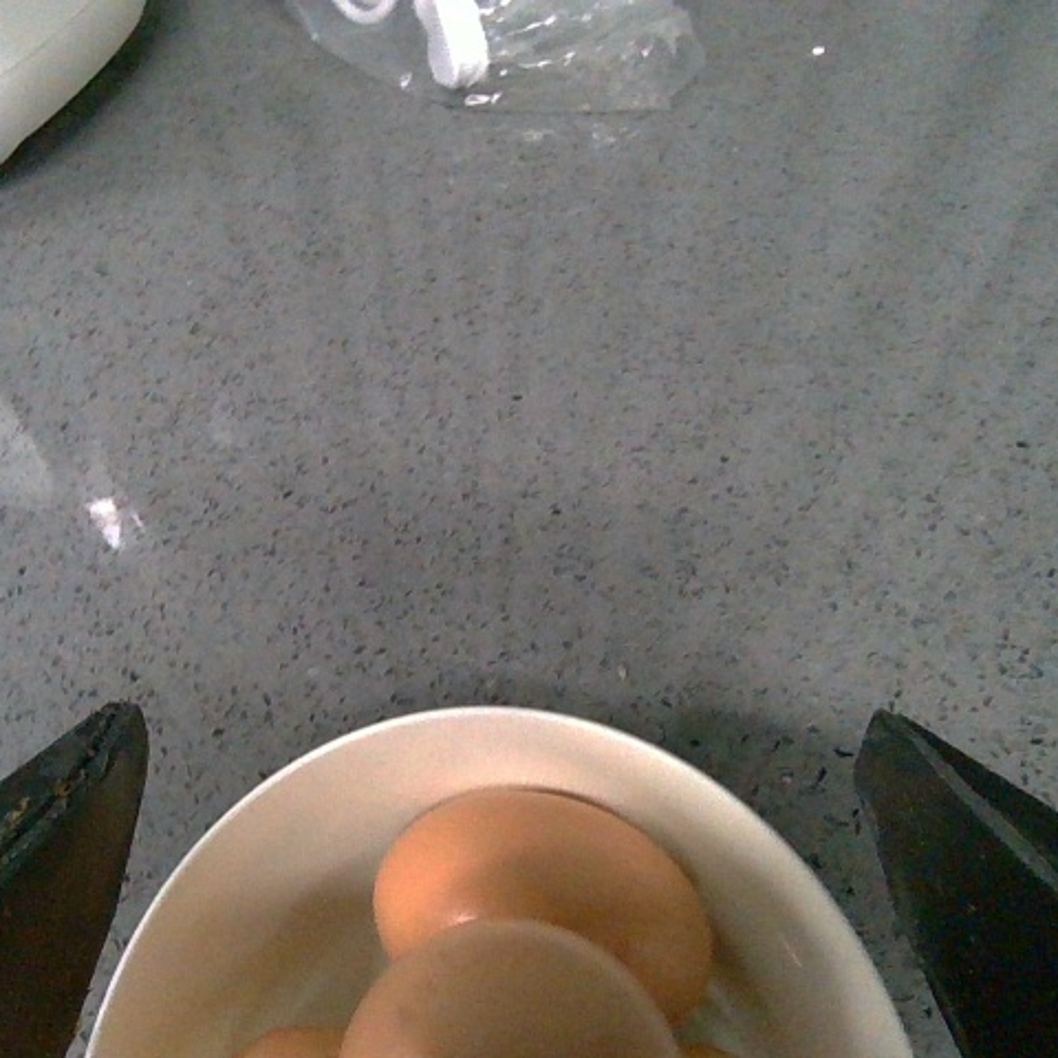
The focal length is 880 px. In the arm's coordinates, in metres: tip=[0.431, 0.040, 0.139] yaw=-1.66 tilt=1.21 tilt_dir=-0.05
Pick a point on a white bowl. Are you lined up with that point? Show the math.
White bowl: pixel (256, 937)
Going straight down, the gripper lands at: (499, 876)
Gap right in the picture ≈ -0.042 m
Gap up in the picture ≈ -0.005 m
Picture right, in the arm's axes = (cos(yaw), sin(yaw)) = (cos(-1.66), sin(-1.66)) = (-0.089, -0.996)
Picture up, in the arm's axes = (-sin(yaw), cos(yaw)) = (0.996, -0.089)
Move = gap right × picture right + gap up × picture up = -0.042 × (-0.089, -0.996) + (-0.005) × (0.996, -0.089) = (-0.001, 0.042) m
New position = tip + move = (0.431, 0.040) + (-0.001, 0.042) = (0.430, 0.082) m
Length of the move = √((-0.001)² + 0.042²) = 0.042 m
Lined up (within 0.02 m)? 0.042 ≥ 0.02, so no
